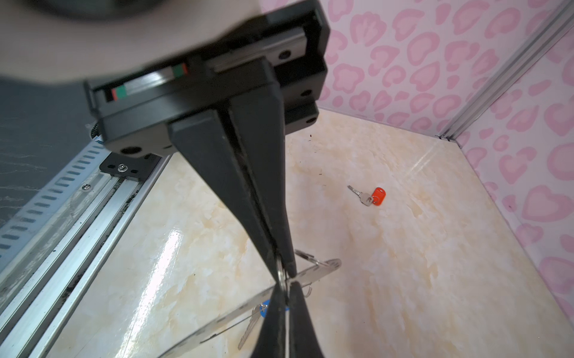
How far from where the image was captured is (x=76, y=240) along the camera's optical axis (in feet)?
0.865

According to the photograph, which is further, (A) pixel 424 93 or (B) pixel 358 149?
(A) pixel 424 93

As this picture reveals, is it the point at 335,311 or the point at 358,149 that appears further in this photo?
the point at 358,149

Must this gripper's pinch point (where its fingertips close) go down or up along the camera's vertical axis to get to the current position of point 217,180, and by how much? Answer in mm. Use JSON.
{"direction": "up", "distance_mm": 50}

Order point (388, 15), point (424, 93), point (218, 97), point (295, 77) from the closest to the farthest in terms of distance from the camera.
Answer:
point (218, 97)
point (295, 77)
point (388, 15)
point (424, 93)

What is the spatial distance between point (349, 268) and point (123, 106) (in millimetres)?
321

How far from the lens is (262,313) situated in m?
0.252

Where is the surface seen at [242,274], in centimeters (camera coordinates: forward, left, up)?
(27.4, 5.8, -12.1)

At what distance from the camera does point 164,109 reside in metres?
0.075

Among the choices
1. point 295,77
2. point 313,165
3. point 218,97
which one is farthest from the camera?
point 313,165

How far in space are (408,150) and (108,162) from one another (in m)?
0.636

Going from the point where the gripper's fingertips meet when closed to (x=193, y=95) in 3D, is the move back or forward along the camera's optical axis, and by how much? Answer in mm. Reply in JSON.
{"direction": "back", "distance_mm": 19}

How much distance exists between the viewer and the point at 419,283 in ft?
1.038

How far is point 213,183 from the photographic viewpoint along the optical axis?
0.081 meters

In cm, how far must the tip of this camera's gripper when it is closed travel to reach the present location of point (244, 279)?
20.0

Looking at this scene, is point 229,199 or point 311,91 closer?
point 229,199

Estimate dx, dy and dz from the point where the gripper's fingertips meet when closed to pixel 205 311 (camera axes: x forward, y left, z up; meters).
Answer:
(0.148, 0.095, -0.098)

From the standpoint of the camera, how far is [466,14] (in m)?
0.453

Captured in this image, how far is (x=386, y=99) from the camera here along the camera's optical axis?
60.9 centimetres

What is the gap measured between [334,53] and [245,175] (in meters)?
0.574

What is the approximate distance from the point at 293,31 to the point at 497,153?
0.688m

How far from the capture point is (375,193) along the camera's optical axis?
40.4 cm

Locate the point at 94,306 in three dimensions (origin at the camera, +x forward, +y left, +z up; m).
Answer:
(0.226, 0.214, -0.134)

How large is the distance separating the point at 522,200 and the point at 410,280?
1.206 feet

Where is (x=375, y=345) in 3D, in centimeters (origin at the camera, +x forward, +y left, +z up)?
(25.6, -11.5, -19.8)

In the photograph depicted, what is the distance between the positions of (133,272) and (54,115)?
1.106 feet

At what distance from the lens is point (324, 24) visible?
0.266 ft
